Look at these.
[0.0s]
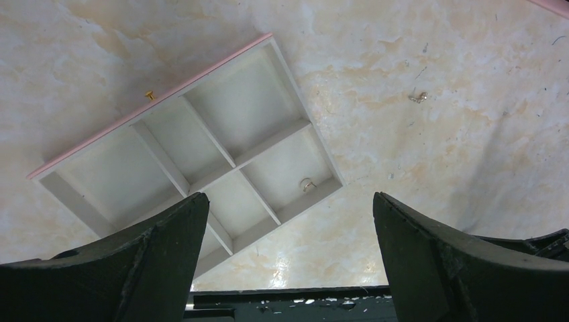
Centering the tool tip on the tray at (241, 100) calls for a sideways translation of 4.4 cm to the left.
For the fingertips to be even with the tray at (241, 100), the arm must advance 13.3 cm.
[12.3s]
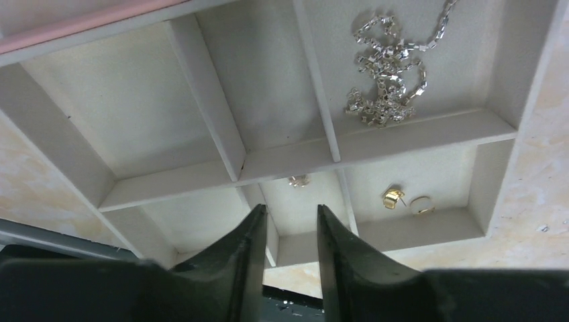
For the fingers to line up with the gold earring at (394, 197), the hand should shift 6.8 cm to the right.
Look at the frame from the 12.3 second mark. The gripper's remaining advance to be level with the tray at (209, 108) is 1.3 cm.
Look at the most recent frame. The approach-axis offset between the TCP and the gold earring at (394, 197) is 2.2 cm.
